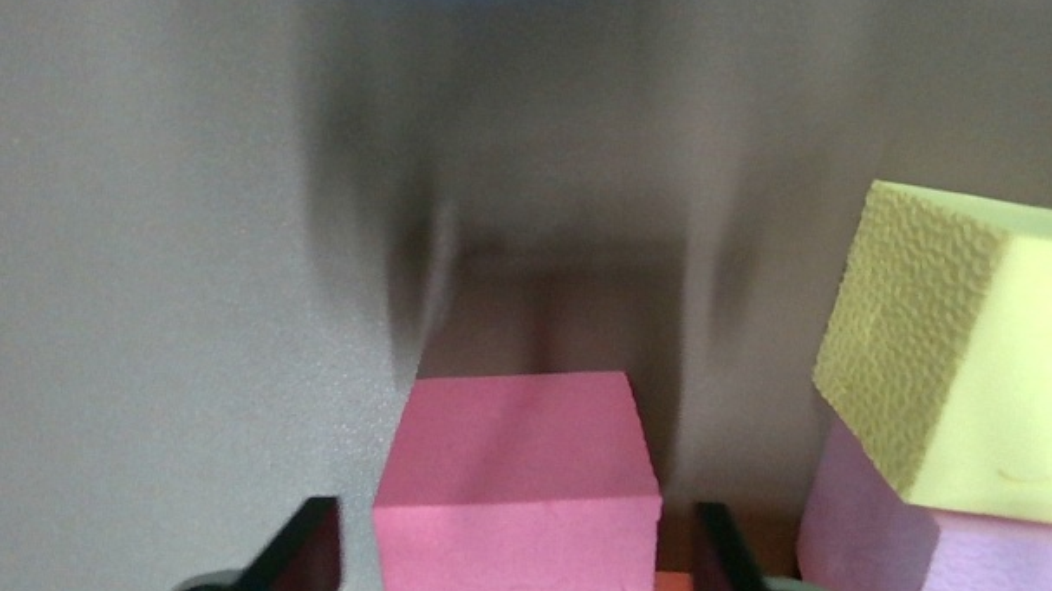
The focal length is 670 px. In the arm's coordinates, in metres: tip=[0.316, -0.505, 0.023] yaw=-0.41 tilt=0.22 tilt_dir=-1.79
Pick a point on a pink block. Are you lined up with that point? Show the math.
Pink block: at (517, 506)
Where the gripper would land: (517, 543)
Offset right in the image ≈ 0.002 m
Offset up in the image ≈ 0.029 m
Image right, in the arm's axes = (cos(yaw), sin(yaw)) = (cos(-0.41), sin(-0.41)) = (0.917, -0.399)
Image up, in the arm's axes = (-sin(yaw), cos(yaw)) = (0.399, 0.917)
Move = offset right × image right + offset up × image up = 0.002 × (0.917, -0.399) + 0.029 × (0.399, 0.917) = (0.013, 0.026) m
Target = tip + move = (0.316, -0.505) + (0.013, 0.026) = (0.329, -0.479) m
Length of the move = √(0.013² + 0.026²) = 0.029 m
Lined up (within 0.02 m)? 0.029 ≥ 0.02, so no
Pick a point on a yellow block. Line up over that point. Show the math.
Yellow block: at (964, 356)
Where the gripper would land: (517, 543)
Offset right in the image ≈ 0.089 m
Offset up in the image ≈ 0.056 m
Image right, in the arm's axes = (cos(yaw), sin(yaw)) = (cos(-0.41), sin(-0.41)) = (0.917, -0.399)
Image up, in the arm's axes = (-sin(yaw), cos(yaw)) = (0.399, 0.917)
Move = offset right × image right + offset up × image up = 0.089 × (0.917, -0.399) + 0.056 × (0.399, 0.917) = (0.104, 0.016) m
Target = tip + move = (0.316, -0.505) + (0.104, 0.016) = (0.420, -0.489) m
Length of the move = √(0.104² + 0.016²) = 0.105 m
Lined up before the move (within 0.02 m)? 0.105 ≥ 0.02, so no
